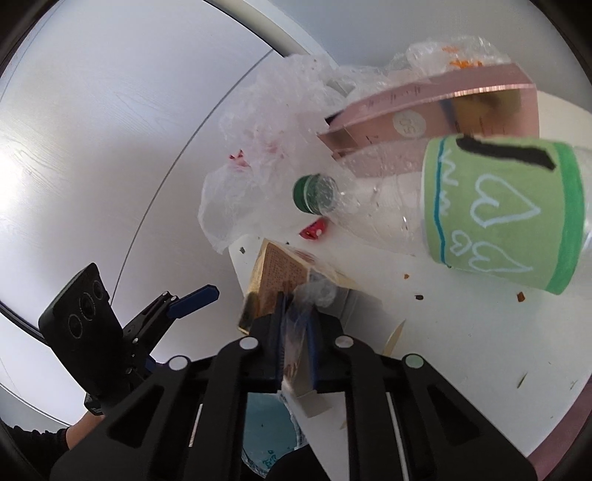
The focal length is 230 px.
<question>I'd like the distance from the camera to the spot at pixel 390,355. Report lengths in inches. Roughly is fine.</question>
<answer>4 inches</answer>
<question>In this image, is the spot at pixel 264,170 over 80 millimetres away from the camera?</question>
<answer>yes</answer>
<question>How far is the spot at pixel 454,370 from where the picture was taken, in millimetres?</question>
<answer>81 millimetres</answer>
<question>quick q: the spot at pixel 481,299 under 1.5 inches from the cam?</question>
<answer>no</answer>
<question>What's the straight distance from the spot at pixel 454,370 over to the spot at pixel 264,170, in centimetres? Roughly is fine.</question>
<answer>20 centimetres</answer>
